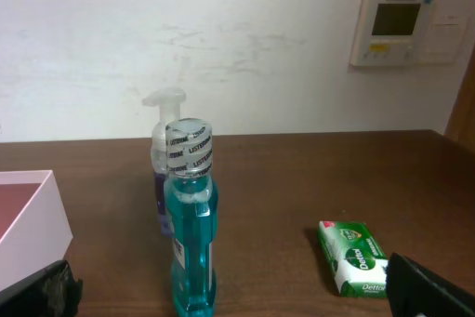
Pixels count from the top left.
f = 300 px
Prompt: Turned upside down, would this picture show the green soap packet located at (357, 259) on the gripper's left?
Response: Yes

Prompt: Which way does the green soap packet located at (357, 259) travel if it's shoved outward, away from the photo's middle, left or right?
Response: Right

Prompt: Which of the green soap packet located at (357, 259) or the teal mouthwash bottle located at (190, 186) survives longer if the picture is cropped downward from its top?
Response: The green soap packet

